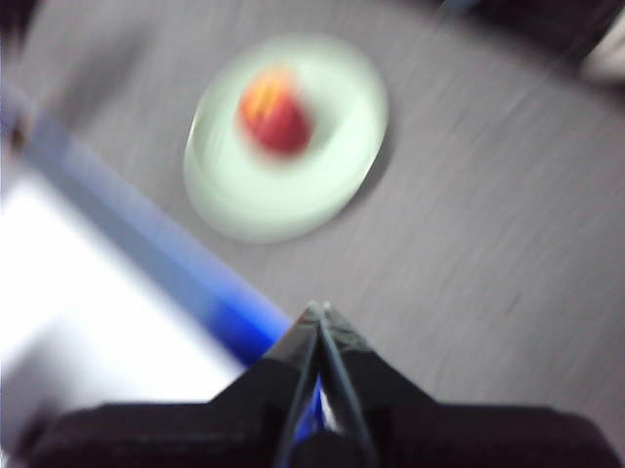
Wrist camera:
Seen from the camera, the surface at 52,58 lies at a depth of 58 centimetres.
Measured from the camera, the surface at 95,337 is 42 centimetres away.
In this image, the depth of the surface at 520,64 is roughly 46 centimetres.
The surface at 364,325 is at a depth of 39 centimetres.
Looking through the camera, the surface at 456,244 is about 41 centimetres away.
